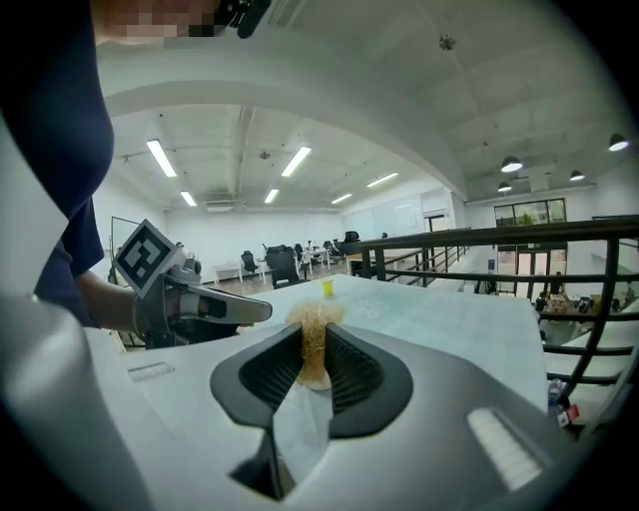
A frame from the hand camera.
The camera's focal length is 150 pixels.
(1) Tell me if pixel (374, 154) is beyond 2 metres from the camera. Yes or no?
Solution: yes
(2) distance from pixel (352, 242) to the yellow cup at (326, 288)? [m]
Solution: Around 2.43 metres.
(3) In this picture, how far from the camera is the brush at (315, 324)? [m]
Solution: Somewhere near 0.10 metres.
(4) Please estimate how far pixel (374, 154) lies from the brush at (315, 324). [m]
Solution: 5.27 metres or so.
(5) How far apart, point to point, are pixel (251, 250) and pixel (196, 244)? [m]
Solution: That's roughly 2.27 metres.
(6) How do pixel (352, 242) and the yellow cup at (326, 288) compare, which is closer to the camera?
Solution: It looks like the yellow cup at (326, 288) is nearer.
